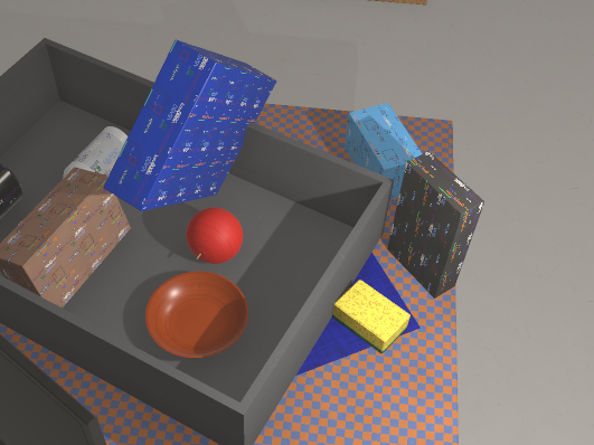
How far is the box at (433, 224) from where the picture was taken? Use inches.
41.2 in
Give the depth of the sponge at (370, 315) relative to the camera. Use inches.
41.9 in
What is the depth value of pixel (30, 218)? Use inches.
41.5 in
